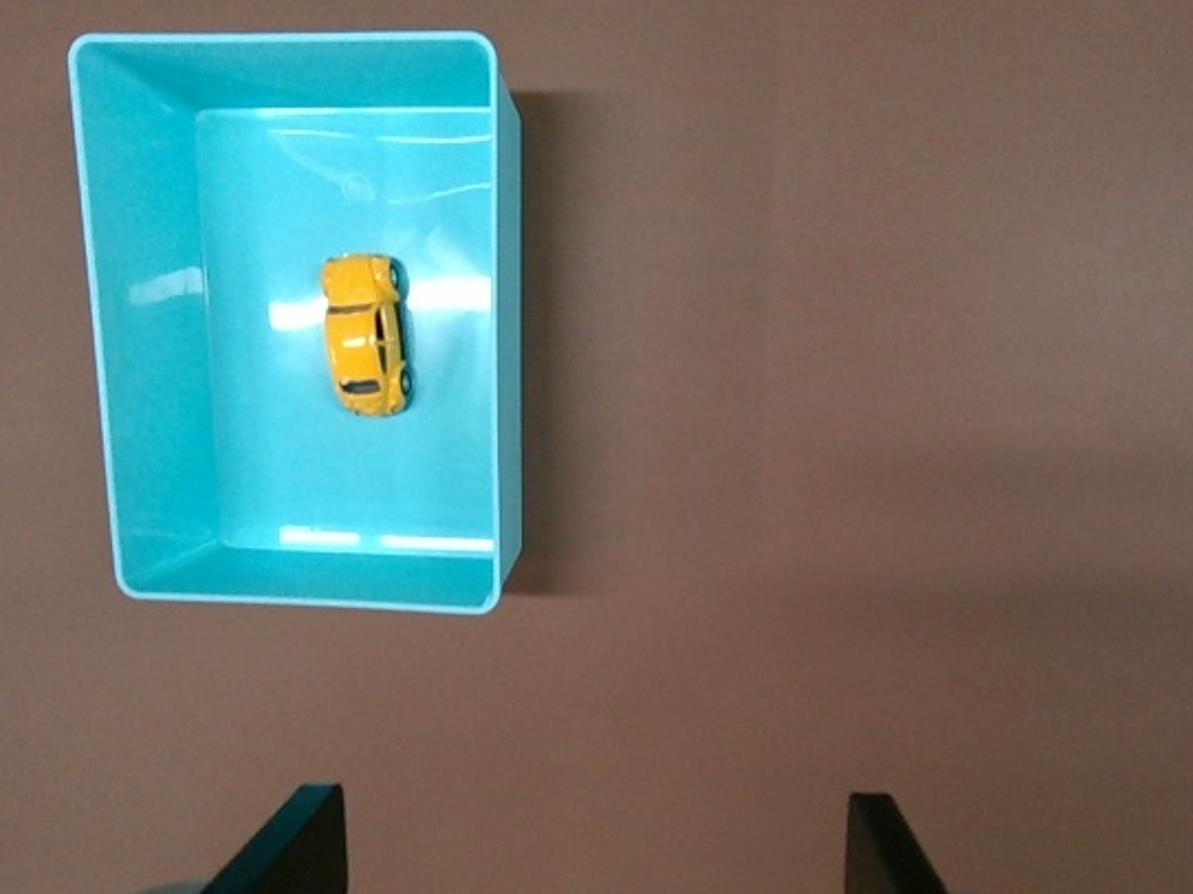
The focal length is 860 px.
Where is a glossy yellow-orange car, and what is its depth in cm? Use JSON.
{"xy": [368, 360], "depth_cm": 54.6}
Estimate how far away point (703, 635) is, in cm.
59.7
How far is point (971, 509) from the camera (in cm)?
57.0
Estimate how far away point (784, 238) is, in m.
0.549
